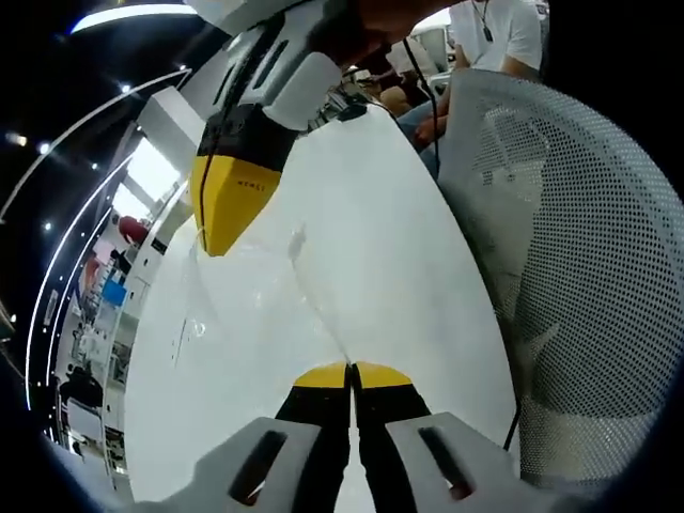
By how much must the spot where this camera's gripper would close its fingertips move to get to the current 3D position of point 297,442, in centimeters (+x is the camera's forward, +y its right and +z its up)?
(-7.7, -1.2, -0.2)

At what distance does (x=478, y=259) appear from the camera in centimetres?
23.4

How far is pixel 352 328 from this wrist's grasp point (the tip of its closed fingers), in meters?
0.118

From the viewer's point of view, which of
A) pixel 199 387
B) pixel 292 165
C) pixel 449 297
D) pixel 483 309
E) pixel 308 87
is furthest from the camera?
pixel 292 165

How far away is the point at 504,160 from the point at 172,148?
5.056 metres

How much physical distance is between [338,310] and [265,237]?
0.252 meters

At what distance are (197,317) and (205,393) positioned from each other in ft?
0.617

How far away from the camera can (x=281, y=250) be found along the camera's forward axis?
0.381 meters

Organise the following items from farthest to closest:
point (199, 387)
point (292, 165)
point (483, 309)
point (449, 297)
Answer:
point (292, 165) → point (199, 387) → point (449, 297) → point (483, 309)

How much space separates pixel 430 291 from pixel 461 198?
0.131 metres

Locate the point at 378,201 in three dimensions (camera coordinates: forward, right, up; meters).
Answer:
(0.333, 0.047, 0.085)

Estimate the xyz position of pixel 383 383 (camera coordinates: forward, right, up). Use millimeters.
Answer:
(86, 15, -54)

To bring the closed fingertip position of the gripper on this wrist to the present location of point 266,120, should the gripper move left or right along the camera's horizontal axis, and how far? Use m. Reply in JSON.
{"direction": "left", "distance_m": 0.028}

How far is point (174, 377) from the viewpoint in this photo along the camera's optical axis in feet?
1.120

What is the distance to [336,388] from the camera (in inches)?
3.22

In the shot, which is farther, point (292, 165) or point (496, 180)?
point (292, 165)

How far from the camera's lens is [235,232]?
0.093m

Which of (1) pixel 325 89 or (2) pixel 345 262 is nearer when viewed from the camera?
(1) pixel 325 89

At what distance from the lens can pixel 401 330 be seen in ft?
0.699

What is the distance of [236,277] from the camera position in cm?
40.8

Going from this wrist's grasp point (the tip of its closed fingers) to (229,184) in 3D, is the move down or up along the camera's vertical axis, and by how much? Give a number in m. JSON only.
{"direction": "up", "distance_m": 0.079}

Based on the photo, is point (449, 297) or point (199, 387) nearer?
point (449, 297)

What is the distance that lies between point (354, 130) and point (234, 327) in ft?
1.789

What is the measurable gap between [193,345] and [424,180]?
53.0 centimetres

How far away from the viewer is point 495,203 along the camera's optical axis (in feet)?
0.647

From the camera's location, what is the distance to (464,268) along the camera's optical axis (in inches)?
8.47

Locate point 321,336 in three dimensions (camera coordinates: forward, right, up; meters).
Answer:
(0.251, -0.031, -0.091)
